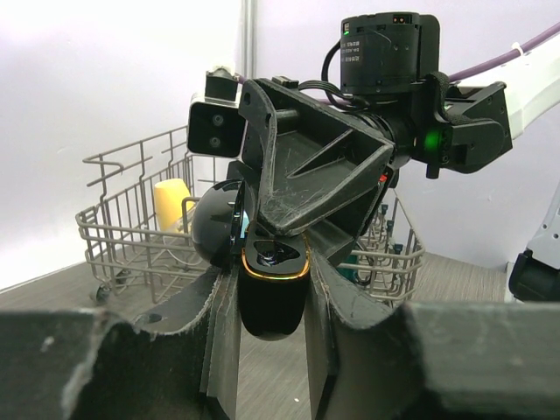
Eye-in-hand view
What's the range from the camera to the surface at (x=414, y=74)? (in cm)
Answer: about 24.1 cm
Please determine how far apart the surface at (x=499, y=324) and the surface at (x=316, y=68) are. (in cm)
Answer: about 92.0 cm
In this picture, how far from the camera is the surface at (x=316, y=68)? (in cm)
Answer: about 87.0 cm
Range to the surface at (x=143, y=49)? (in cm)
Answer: about 71.6 cm
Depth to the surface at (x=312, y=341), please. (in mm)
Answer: about 92 mm
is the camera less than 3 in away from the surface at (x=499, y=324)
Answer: yes
